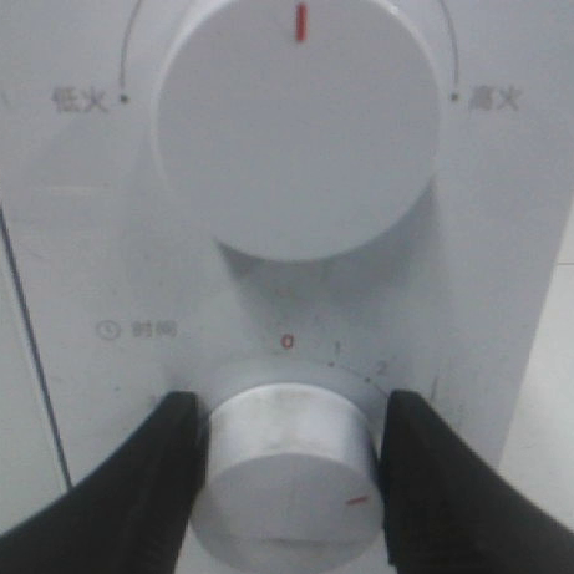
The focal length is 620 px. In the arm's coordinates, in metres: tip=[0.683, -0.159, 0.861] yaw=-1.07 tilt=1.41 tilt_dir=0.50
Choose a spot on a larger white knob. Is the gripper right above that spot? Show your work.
Larger white knob: pixel (296, 123)
Spot straight below the gripper: (291, 438)
Error right in the picture ≈ 0.000 m
Error up in the picture ≈ -0.013 m (measured parallel to the ground, though from here the point appears above the landing spot)
Picture right, in the arm's axes = (cos(yaw), sin(yaw)) = (cos(-1.07), sin(-1.07)) = (0.480, -0.877)
Picture up, in the arm's axes = (-sin(yaw), cos(yaw)) = (0.877, 0.480)
Move = error right · picture right + error up · picture up = 0.000 · (0.480, -0.877) + (-0.013) · (0.877, 0.480) = (-0.011, -0.006) m
Goal = tip + move = (0.683, -0.159) + (-0.011, -0.006) = (0.672, -0.165) m
Length of the move = √((-0.011)² + (-0.006)²) = 0.013 m
Lined up (within 0.02 m)? 0.013 < 0.02, so yes
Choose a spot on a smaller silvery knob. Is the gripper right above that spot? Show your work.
Smaller silvery knob: pixel (288, 491)
Spot straight below the gripper: (291, 438)
Error right in the picture ≈ -0.001 m
Error up in the picture ≈ -0.012 m
Picture right, in the arm's axes = (cos(yaw), sin(yaw)) = (cos(-1.07), sin(-1.07)) = (0.480, -0.877)
Picture up, in the arm's axes = (-sin(yaw), cos(yaw)) = (0.877, 0.480)
Move = error right · picture right + error up · picture up = -0.001 · (0.480, -0.877) + (-0.012) · (0.877, 0.480) = (-0.011, -0.005) m
Goal = tip + move = (0.683, -0.159) + (-0.011, -0.005) = (0.672, -0.164) m
Length of the move = √((-0.011)² + (-0.005)²) = 0.012 m
Lined up (within 0.02 m)? 0.012 < 0.02, so yes
